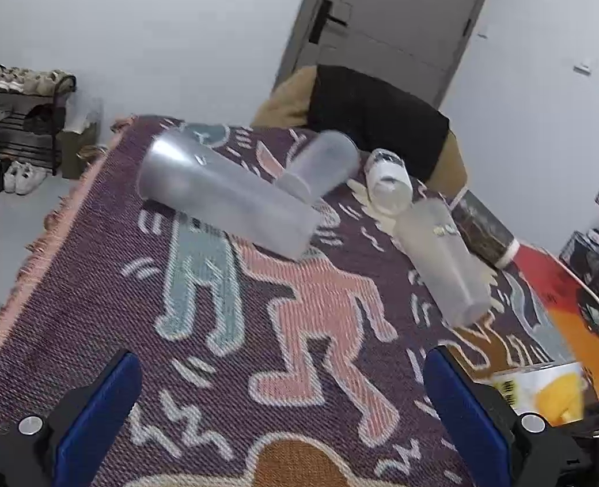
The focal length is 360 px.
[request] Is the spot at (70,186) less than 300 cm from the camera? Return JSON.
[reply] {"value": true}
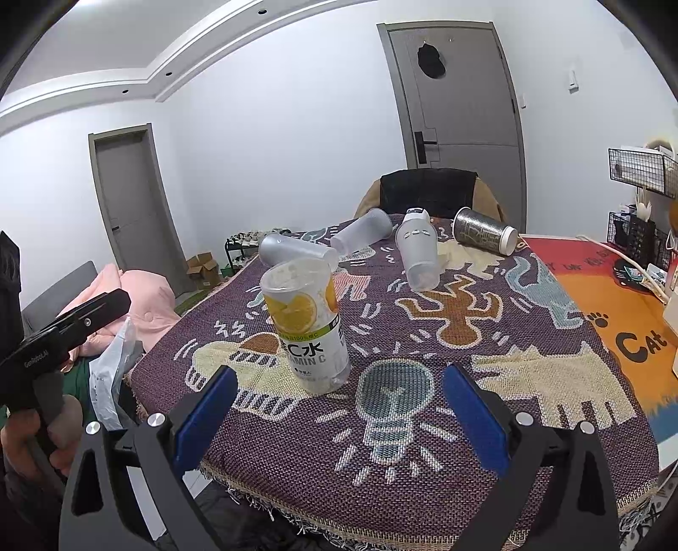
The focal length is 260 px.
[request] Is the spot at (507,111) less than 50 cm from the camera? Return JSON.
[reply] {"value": false}
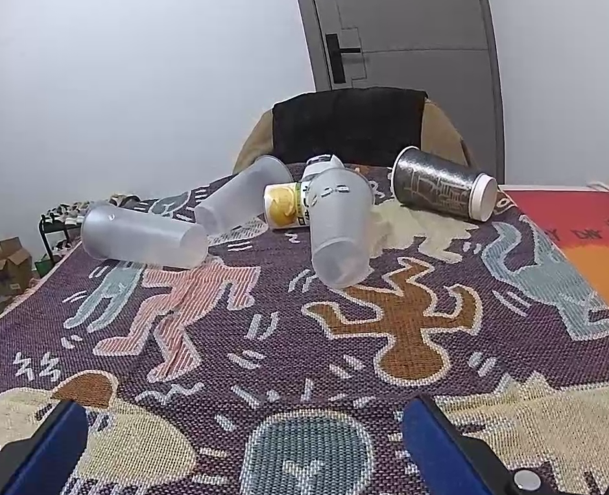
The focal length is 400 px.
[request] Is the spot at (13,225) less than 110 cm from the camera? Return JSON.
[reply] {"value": false}
